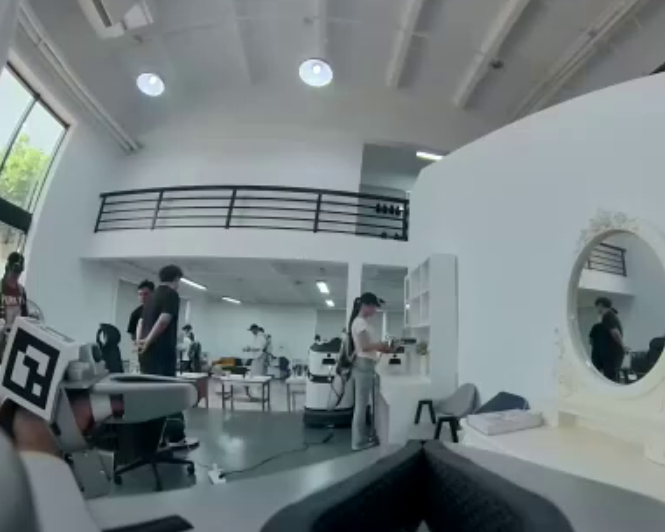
is the spot at pixel x=587, y=466 nearer to camera compared to the spot at pixel x=461, y=282 yes
So how far away from us is the dressing table at x=629, y=433 in this picture? Roughly is fine. Reply in plain English. 36 cm from the camera.
What depth would a depth sensor at the camera report for the spot at pixel x=646, y=363? Roughly is fine. Reply in plain English. It's 41 cm away.
The spot at pixel x=653, y=254 is how far from the camera? Roughly is fine. Reply in plain English. The spot at pixel x=653, y=254 sits about 44 cm away.
What's the front-to-back distance from the spot at pixel x=588, y=102 to the spot at pixel x=450, y=364, relative to the camera? Roughly is fine. Reply in plain English. Estimated 120 cm.
What's the camera depth reading for the spot at pixel x=249, y=130? Roughly is fine. Reply in plain English. Depth: 534 cm.
